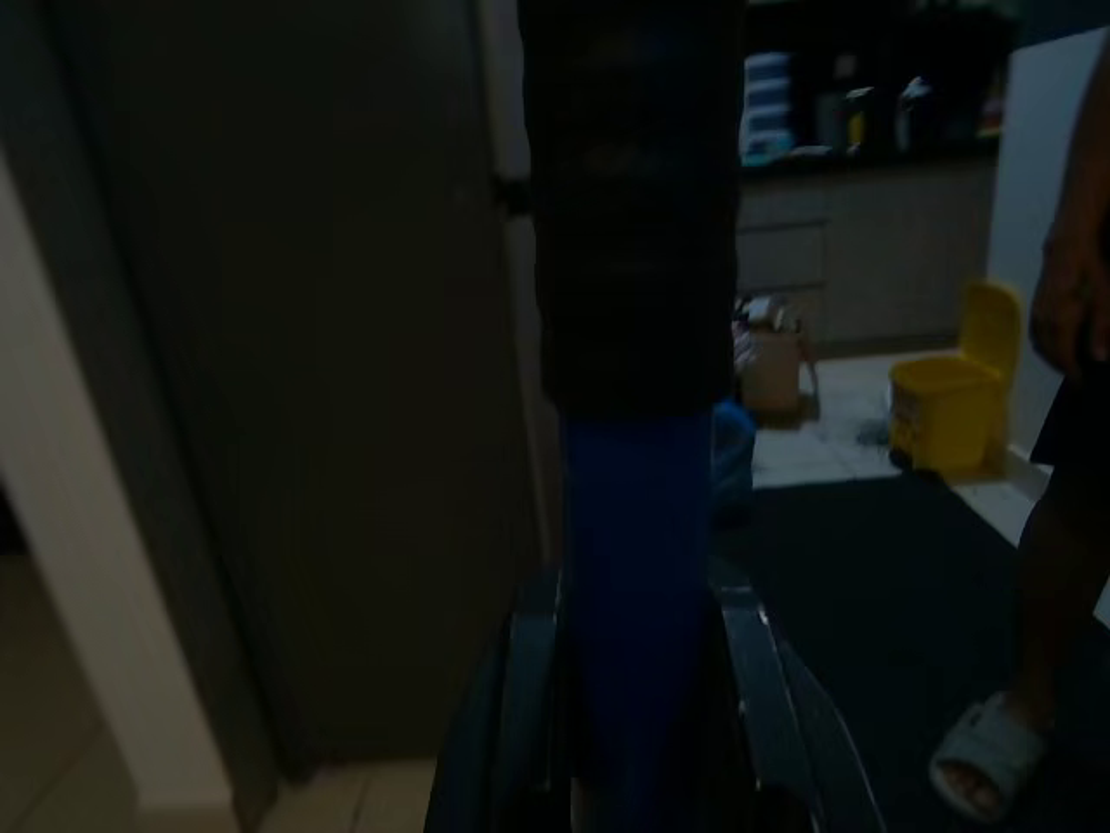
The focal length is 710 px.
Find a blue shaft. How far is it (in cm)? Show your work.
Location: (637, 476)
Endpoints: (569, 623), (703, 623)
Span in the image = 703 − 569 = 134 px
Actual span ≈ 1.5 cm
Distance = focal length × actual span / span in the image = 710 × 1.5 / 134 = 7.9 cm
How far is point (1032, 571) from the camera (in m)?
1.02
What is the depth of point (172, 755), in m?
0.95
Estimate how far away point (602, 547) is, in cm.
7.7
